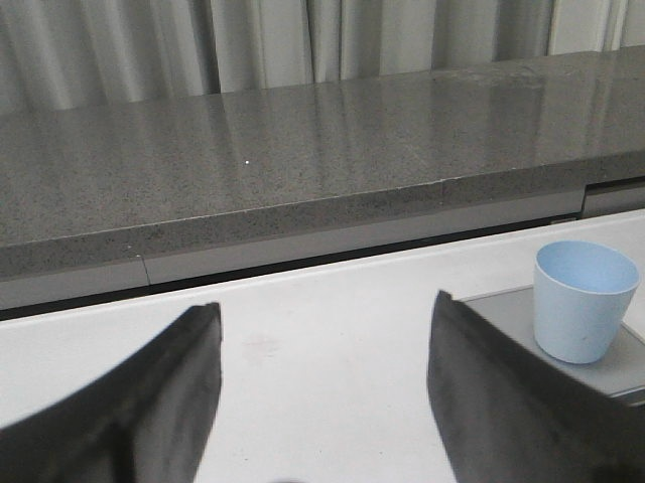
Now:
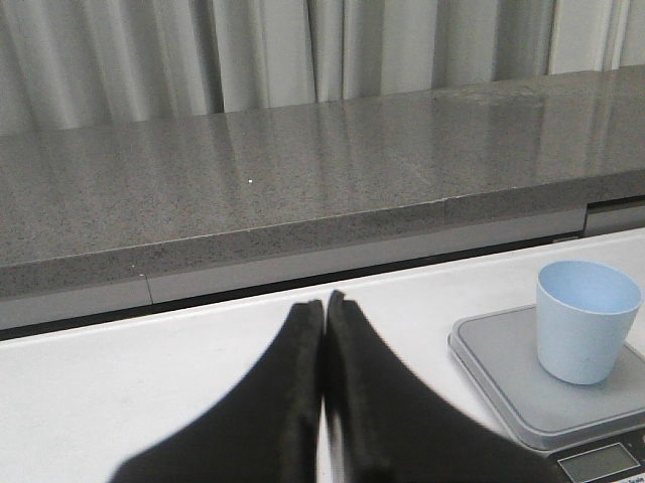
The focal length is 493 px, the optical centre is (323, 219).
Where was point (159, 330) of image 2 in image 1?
[157, 311]
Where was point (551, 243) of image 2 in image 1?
[550, 224]
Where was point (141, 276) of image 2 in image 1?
[138, 257]
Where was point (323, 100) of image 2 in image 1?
[320, 80]
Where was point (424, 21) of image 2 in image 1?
[424, 0]
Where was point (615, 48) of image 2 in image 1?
[616, 29]
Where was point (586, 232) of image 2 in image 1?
[584, 214]
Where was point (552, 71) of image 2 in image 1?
[553, 51]
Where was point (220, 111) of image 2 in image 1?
[216, 91]
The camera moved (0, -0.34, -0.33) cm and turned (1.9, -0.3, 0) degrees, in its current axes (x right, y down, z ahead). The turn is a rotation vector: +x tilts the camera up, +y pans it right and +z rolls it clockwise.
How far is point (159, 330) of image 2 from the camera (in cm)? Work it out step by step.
In image 1: (157, 311)
Lens distortion: small
Corrected for the turn = (157, 311) rotated by (-1.9, 0.3, 0) degrees = (159, 328)
Disparity in y = 328 - 330 = -2 px, too small to triangulate
Estimated depth: about 57.1 cm
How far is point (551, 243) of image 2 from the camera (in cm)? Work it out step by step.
In image 1: (550, 224)
Lens distortion: small
Corrected for the turn = (550, 224) rotated by (-1.9, 0.3, 0) degrees = (553, 240)
Disparity in y = 240 - 243 = -3 px, too small to triangulate
Estimated depth: about 69.9 cm
